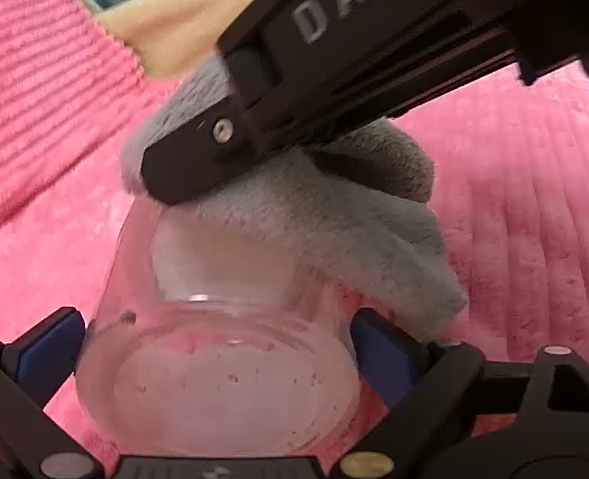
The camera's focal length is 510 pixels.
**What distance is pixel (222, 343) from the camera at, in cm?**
11.6 cm

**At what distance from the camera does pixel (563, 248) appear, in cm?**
21.6 cm

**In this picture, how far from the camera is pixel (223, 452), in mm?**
126 mm

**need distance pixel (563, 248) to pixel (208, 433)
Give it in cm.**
18.0 cm

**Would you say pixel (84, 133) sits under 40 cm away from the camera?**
No

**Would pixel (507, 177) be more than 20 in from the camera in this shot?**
No

